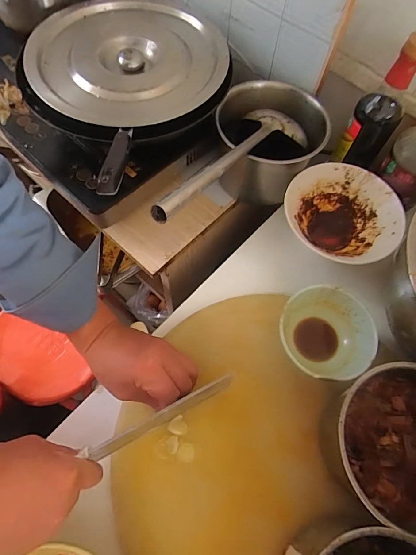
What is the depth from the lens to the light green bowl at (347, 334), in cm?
43.5
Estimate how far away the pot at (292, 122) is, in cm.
55.2
